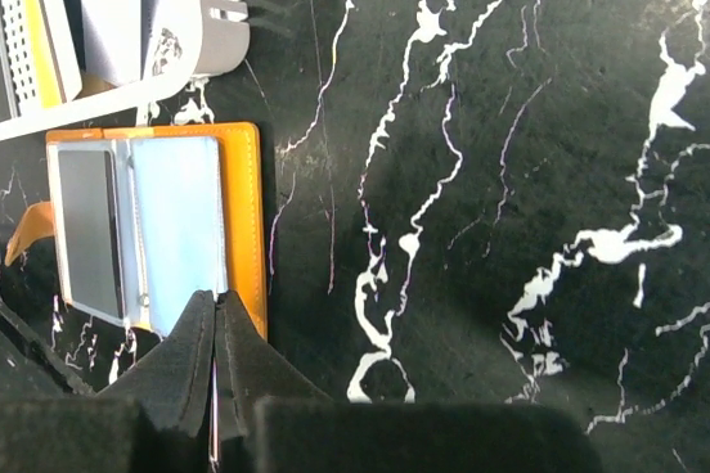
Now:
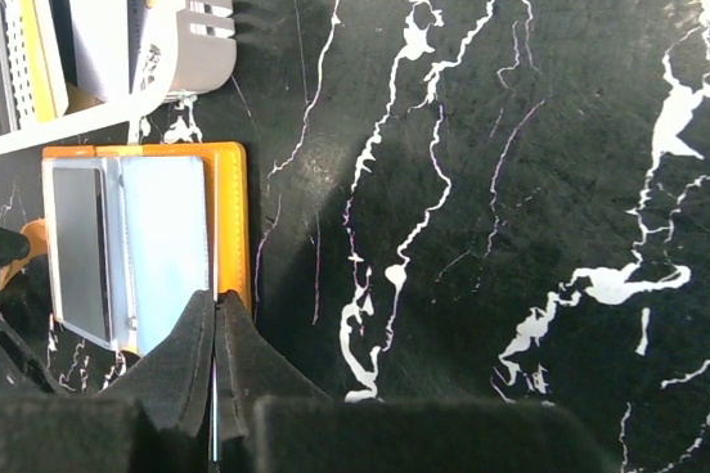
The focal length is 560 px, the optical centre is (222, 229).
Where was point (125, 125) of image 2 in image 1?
[136, 108]
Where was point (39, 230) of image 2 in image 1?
[43, 213]
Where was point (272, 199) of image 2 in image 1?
[286, 176]
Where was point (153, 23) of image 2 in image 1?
[165, 7]
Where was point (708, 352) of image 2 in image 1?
[696, 301]
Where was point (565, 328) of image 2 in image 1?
[569, 285]
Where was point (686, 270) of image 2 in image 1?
[678, 229]
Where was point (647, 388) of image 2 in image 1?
[643, 335]
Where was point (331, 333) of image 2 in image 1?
[345, 301]
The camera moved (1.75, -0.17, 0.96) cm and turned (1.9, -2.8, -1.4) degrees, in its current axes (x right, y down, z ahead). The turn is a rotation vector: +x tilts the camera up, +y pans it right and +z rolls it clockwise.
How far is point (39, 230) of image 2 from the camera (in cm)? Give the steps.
Match in image 1: (43, 213)
Lens distortion: small
Corrected for the turn = (43, 213) rotated by (-1.9, 2.8, 1.4) degrees = (73, 228)
Disparity in x = 73 - 39 = 34 px
Pixels from centre = 73 - 222 = -149 px
Depth = (focal length · move right - pixels from centre · move ahead) / disparity = (560 · 1.75 - (-149) · 0.96) / 34 = (980 - (-143.04)) / 34 = 1123.04 / 34 = 33.0 cm
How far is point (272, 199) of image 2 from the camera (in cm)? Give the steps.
Match in image 1: (286, 176)
Lens distortion: small
Corrected for the turn = (286, 176) rotated by (-1.9, 2.8, 1.4) degrees = (315, 196)
Disparity in x = 315 - 272 = 43 px
Pixels from centre = 315 - 222 = 93 px
Depth = (focal length · move right - pixels from centre · move ahead) / disparity = (560 · 1.75 - 93 · 0.96) / 43 = (980 - 89.28) / 43 = 890.72 / 43 = 20.7 cm
